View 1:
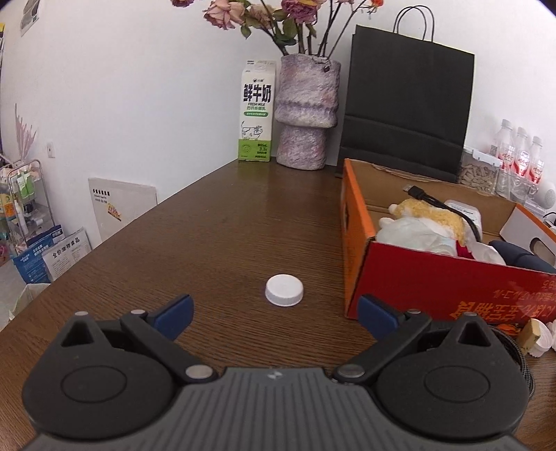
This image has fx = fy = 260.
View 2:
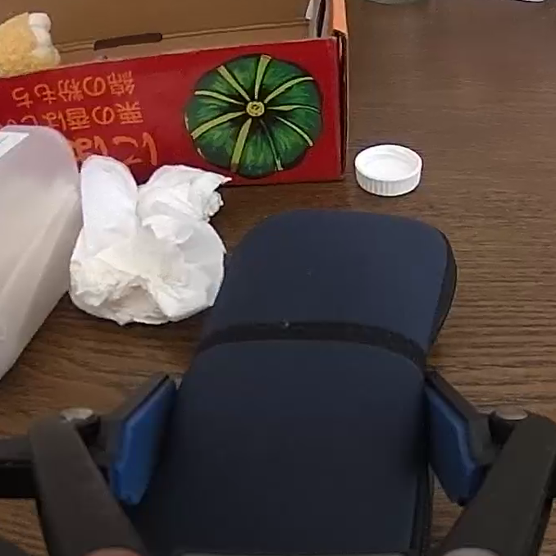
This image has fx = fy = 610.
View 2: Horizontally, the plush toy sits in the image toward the left.
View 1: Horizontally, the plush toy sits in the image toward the right.
